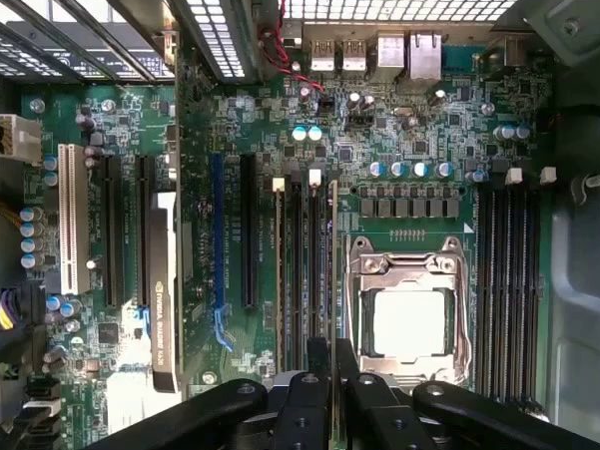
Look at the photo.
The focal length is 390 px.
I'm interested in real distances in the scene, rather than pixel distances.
Question: For the log: distance between the spot at pixel 93,430 and the spot at pixel 258,192?
Answer: 17.8 cm

Question: Pick the farther one: the spot at pixel 192,231 or the motherboard at pixel 410,116.
Answer: the motherboard at pixel 410,116

Question: Depth reading at the spot at pixel 258,192?
Answer: 23.7 cm

Question: Depth to the spot at pixel 520,354, please.
Answer: 24.2 cm

Question: What is the distance between the camera and the spot at pixel 93,430?
Answer: 23.7 cm

Question: How far do you reckon the spot at pixel 447,270 is from the motherboard at pixel 410,116?
Answer: 9.4 cm

Question: Please give distance of the spot at pixel 520,354 from the spot at pixel 192,231.
Answer: 21.2 cm

Question: What distance is the spot at pixel 447,270 from the camera at?
Answer: 23.4 cm

